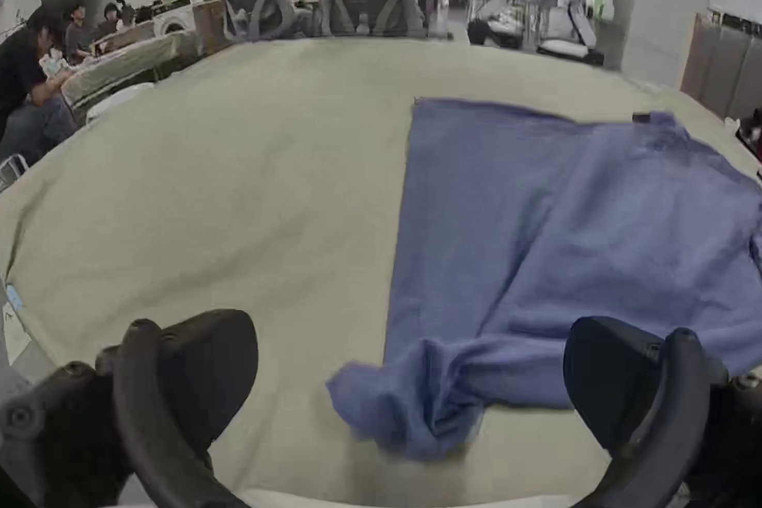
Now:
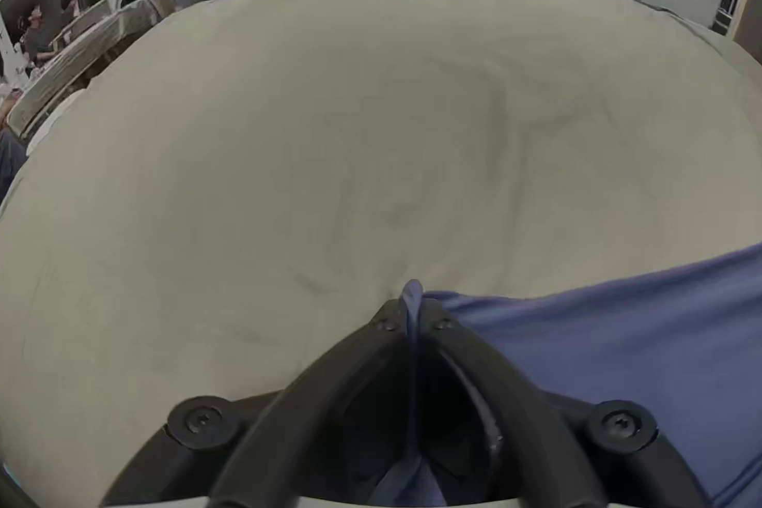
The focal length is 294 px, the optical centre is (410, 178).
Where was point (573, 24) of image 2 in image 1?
[527, 75]
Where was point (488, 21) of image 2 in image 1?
[474, 72]
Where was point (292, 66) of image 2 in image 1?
[367, 80]
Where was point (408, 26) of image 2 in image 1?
[428, 71]
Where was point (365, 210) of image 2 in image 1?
[417, 118]
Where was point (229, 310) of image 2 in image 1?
[360, 137]
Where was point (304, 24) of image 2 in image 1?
[365, 64]
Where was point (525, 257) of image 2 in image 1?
[480, 132]
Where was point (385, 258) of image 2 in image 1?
[426, 127]
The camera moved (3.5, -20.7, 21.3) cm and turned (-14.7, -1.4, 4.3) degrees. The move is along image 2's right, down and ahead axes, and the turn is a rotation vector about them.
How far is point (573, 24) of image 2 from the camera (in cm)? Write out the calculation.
Match in image 1: (527, 75)
Lens distortion: too large to triangulate
Depth by eye ≈ 36.2 cm
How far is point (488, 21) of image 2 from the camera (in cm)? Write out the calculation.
Match in image 1: (474, 72)
Lens distortion: too large to triangulate
Depth by eye ≈ 34.9 cm
